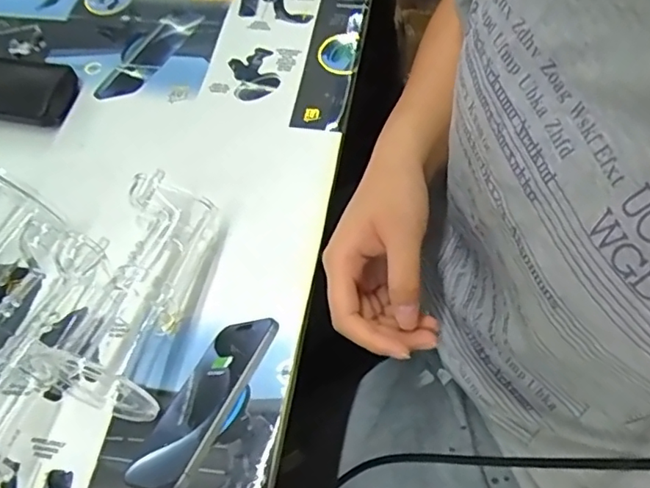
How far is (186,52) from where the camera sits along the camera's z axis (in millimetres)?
463

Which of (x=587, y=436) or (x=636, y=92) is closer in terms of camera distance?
(x=636, y=92)

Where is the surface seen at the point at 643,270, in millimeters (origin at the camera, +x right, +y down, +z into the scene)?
(129, 11, 226)

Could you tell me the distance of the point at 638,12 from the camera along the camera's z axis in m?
0.236

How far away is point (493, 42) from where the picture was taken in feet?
0.981

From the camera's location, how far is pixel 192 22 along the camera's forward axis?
47.2 cm

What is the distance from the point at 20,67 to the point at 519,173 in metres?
0.400

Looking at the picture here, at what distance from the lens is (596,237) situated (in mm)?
243

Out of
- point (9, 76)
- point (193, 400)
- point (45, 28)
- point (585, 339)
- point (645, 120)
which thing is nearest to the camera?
point (645, 120)

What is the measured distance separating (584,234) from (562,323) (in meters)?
0.049

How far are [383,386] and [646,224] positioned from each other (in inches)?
12.53

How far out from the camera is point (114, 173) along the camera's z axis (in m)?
0.407

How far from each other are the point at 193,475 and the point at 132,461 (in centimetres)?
3.6

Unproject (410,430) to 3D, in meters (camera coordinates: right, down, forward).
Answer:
(0.068, 0.148, 0.445)

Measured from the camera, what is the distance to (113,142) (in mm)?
424

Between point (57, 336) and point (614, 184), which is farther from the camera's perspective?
point (57, 336)

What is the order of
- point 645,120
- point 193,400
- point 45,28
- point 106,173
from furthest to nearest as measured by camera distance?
point 45,28 → point 106,173 → point 193,400 → point 645,120

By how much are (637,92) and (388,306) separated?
0.201 meters

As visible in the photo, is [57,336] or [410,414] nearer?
[57,336]

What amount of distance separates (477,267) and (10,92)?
14.93 inches

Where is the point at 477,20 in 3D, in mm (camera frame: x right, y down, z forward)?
(86, -126, 316)

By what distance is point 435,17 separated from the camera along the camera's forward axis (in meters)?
0.449

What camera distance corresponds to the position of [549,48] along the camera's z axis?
0.272 meters
